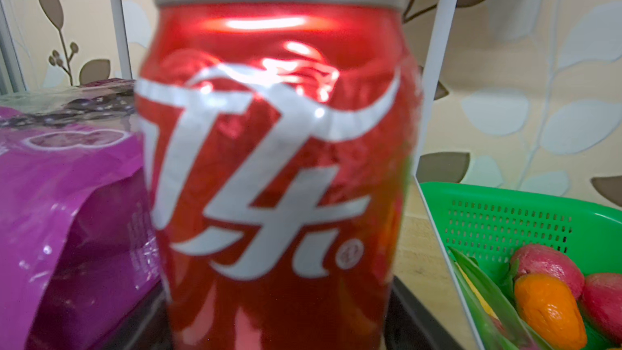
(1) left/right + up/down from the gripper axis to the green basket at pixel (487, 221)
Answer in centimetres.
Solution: Move 26 centimetres right and 16 centimetres down.
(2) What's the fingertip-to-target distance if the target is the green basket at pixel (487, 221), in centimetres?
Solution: I'd put it at 37 centimetres.
